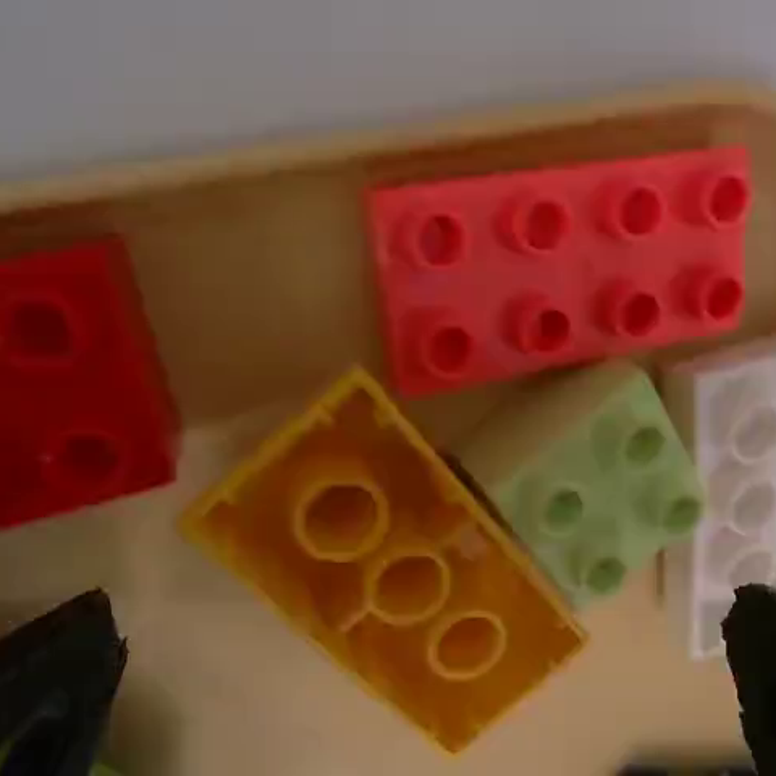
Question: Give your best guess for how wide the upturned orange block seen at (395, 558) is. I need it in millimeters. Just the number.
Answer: 32

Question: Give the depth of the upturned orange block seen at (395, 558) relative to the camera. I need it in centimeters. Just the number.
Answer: 9.4

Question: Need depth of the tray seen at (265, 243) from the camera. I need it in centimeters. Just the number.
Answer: 9.7

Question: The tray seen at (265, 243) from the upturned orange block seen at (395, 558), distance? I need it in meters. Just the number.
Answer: 0.052

